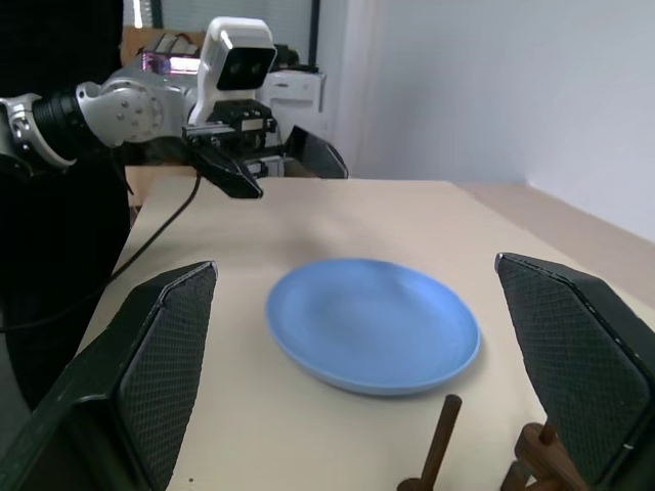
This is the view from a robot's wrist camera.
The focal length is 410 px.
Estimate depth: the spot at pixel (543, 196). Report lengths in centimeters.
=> Around 82.4cm
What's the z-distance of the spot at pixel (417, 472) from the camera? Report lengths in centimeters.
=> Around 24.3cm
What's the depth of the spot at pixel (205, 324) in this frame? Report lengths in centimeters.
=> Around 9.4cm
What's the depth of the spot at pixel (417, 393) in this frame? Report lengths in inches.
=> Around 11.9in
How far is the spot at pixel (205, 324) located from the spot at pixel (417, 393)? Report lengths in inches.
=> Around 9.8in
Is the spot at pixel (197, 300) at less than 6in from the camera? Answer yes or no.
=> Yes
